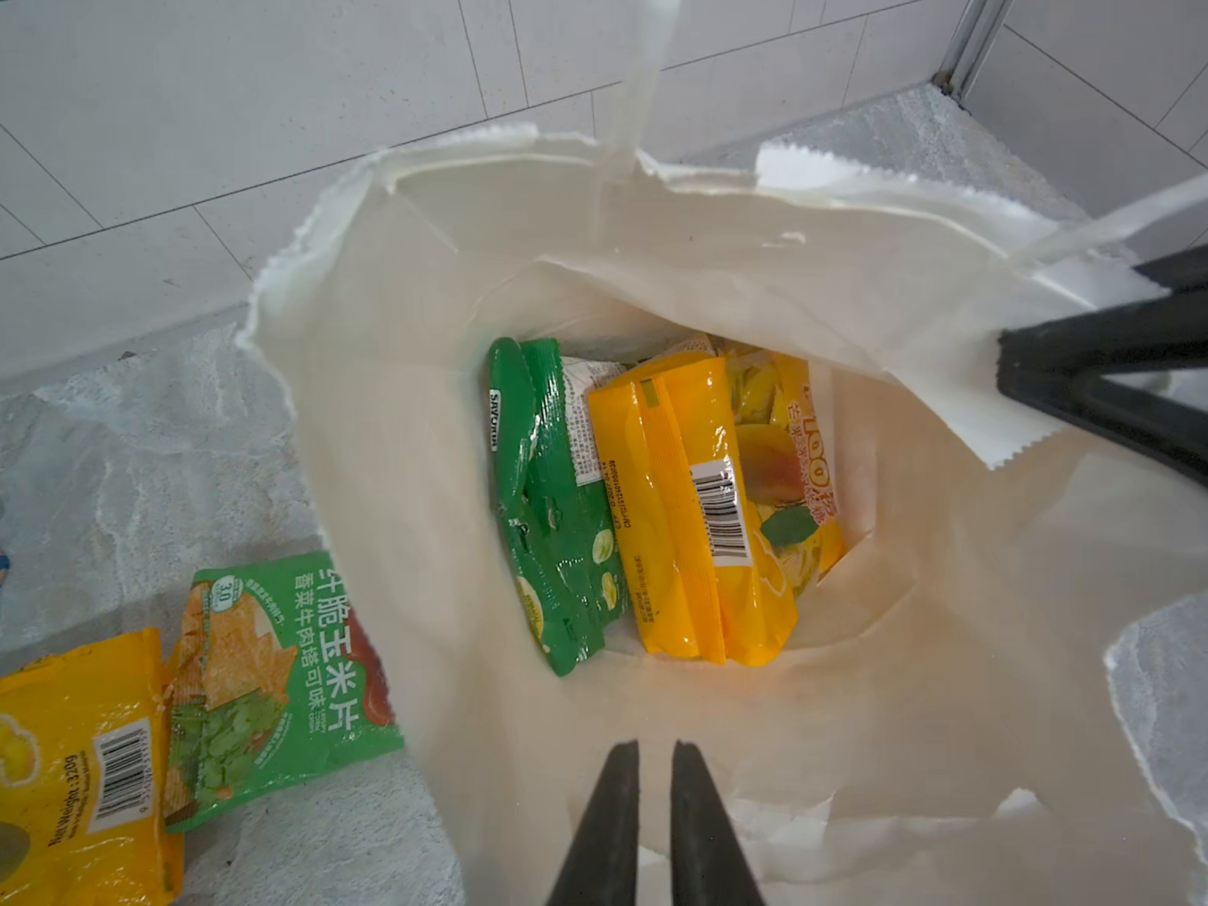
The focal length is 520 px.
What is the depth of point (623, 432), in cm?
23.0
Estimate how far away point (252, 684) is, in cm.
28.4
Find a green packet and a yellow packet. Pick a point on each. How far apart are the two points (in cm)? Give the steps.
Green packet: at (281, 709), depth ≈ 28.1 cm
Yellow packet: at (710, 590), depth ≈ 23.1 cm
Offset in the image plane ≈ 23.6 cm
Depth offset = 28.1 - 23.1 = 5.0 cm
Total distance = √(offset in the image plane² + depth offset²) = √(23.6² + 5.0²) = 24.1 cm
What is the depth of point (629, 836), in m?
0.070
